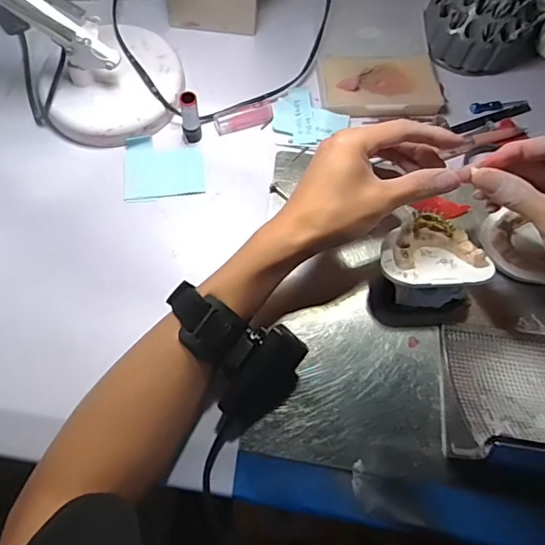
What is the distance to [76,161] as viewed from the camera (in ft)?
1.417

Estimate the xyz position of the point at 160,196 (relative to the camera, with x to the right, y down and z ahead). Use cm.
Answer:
(-10.6, -7.3, 43.4)

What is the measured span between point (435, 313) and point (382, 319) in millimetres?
44

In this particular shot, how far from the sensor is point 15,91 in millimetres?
459

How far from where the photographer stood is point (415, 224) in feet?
1.264

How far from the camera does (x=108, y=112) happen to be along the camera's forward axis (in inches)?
16.88

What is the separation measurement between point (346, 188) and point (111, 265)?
214mm

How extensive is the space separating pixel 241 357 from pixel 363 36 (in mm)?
371

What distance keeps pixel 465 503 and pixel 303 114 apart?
35.3 centimetres

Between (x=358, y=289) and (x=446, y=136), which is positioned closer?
(x=446, y=136)

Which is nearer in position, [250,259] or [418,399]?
[250,259]

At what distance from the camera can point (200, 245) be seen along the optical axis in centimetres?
41.6

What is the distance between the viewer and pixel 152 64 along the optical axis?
1.469 ft

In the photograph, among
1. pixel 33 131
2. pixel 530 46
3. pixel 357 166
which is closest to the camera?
pixel 357 166

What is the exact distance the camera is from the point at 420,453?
38.1cm

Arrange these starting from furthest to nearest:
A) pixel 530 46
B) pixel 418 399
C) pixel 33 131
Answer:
pixel 530 46 > pixel 33 131 > pixel 418 399

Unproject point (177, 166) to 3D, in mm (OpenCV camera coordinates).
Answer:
(-93, -104, 445)

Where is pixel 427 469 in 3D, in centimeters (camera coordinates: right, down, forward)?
(11.0, 13.8, 37.8)

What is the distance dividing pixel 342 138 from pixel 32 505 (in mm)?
301

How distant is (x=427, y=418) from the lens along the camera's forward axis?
38.9 cm

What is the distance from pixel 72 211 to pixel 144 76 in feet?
0.491

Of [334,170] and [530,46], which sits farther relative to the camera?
[530,46]

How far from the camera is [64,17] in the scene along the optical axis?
36.4 centimetres
